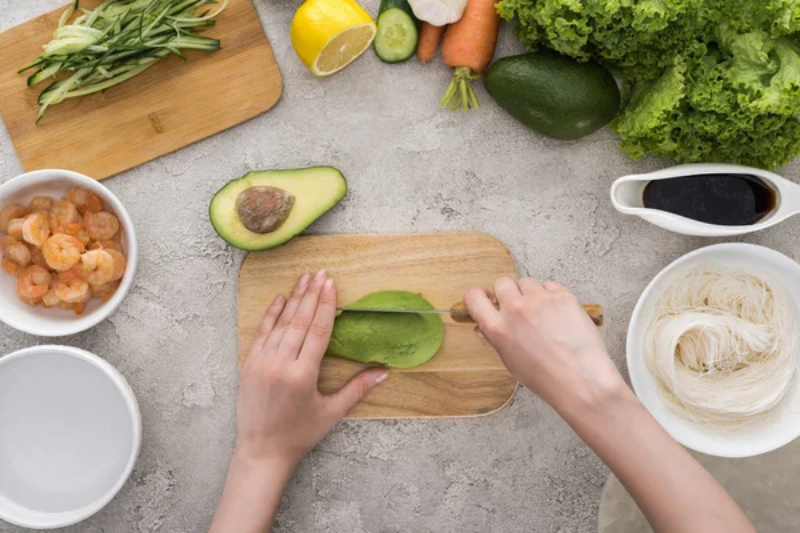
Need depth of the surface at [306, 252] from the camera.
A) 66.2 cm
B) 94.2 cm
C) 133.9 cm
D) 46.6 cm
B
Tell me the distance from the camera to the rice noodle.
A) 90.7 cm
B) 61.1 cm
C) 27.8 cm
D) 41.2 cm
A
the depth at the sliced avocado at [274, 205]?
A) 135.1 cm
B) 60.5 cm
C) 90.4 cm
C
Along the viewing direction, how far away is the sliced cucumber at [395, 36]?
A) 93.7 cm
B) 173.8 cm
A
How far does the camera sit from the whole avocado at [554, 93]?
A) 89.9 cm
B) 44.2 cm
A
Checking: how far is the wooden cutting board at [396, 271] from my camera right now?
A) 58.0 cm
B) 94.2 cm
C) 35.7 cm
B
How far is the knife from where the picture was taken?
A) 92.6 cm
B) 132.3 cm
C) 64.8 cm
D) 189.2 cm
A
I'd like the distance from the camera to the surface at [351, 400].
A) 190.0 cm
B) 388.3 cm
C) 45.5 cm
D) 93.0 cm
D
